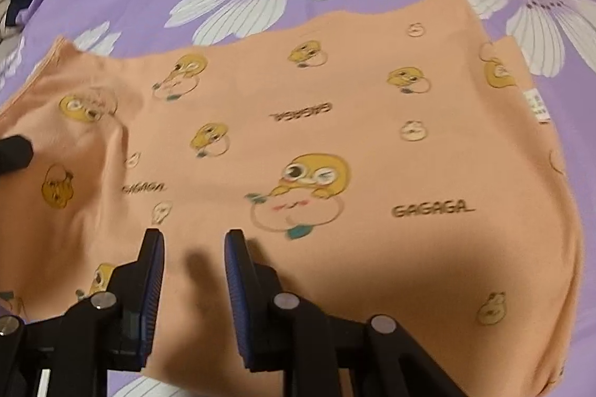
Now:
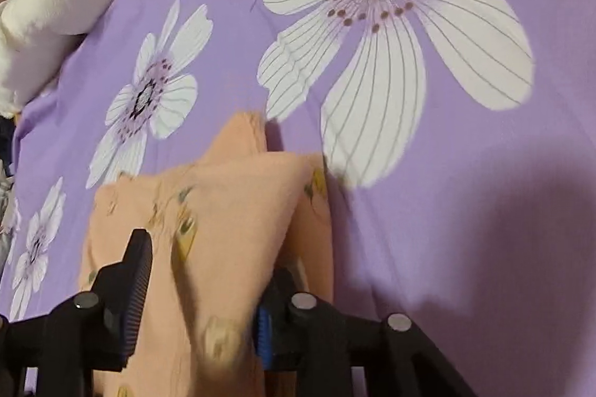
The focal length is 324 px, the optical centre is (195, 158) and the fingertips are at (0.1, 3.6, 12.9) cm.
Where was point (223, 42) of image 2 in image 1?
out of view
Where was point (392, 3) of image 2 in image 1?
[538, 0]
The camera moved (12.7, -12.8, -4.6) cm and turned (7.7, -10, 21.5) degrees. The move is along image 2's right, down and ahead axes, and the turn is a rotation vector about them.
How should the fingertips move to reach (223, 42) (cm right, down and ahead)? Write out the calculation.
In image 1: out of view, so can't triangulate
Depth ~ 28.0 cm
Right of the camera ~ 2.5 cm
Down from the camera ~ -10.5 cm
From the fingertips = (right, down, depth) - fingertips = (2.5, -10.5, 28.0) - (0.1, 3.6, 12.9) = (2.4, -14.1, 15.1) cm
Would closing now pinch that exact spot? no
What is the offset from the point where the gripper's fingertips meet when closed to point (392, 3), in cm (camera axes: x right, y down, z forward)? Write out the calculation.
In image 1: (538, 0)
Lens distortion: too large to triangulate
Depth ~ 14.4 cm
Right of the camera ~ 11.3 cm
Down from the camera ~ -8.9 cm
From the fingertips = (right, down, depth) - fingertips = (11.3, -8.9, 14.4) - (0.1, 3.6, 12.9) = (11.2, -12.5, 1.5) cm
Would closing now pinch that exact spot? no
